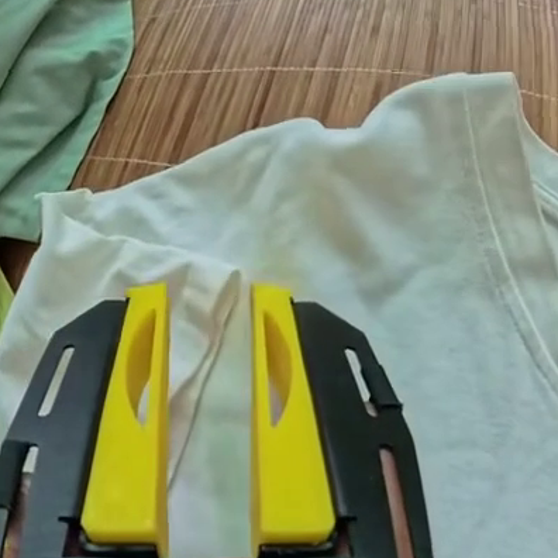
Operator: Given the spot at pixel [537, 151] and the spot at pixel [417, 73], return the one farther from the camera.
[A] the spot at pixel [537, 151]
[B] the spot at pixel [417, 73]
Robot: [B]
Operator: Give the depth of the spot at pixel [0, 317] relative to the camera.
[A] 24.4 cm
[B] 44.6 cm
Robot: [A]
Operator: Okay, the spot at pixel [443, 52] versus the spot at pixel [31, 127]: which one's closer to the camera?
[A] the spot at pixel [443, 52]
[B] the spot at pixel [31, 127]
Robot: [A]
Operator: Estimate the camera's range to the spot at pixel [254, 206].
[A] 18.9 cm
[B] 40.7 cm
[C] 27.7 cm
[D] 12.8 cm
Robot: [A]
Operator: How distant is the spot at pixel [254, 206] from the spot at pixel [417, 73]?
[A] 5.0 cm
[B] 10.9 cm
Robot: [B]
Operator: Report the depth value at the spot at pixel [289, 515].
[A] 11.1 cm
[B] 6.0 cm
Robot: [B]
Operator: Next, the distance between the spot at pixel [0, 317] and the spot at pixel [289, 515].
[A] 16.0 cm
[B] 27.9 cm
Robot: [B]
